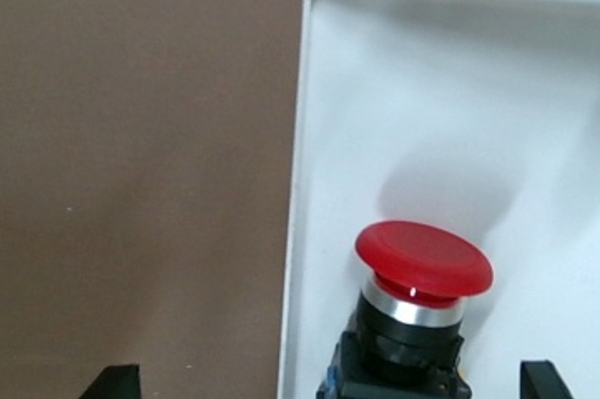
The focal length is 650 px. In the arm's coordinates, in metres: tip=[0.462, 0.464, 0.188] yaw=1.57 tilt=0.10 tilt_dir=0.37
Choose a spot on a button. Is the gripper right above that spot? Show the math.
Button: pixel (403, 354)
Where the gripper would land: (333, 289)
Gap right in the image: about 0.020 m
Gap up in the image: about -0.004 m
Image right, in the arm's axes = (cos(yaw), sin(yaw)) = (cos(1.57), sin(1.57)) = (0.001, 1.000)
Image up, in the arm's axes = (-sin(yaw), cos(yaw)) = (-1.000, 0.001)
Move = gap right * image right + gap up * image up = 0.020 * (0.001, 1.000) + (-0.004) * (-1.000, 0.001) = (0.004, 0.020) m
Goal = tip + move = (0.462, 0.464) + (0.004, 0.020) = (0.466, 0.484) m
Distance to move = sqrt(0.004^2 + 0.020^2) = 0.02040 m
Lined up (within 0.02 m)? 0.02040 >= 0.02, so no
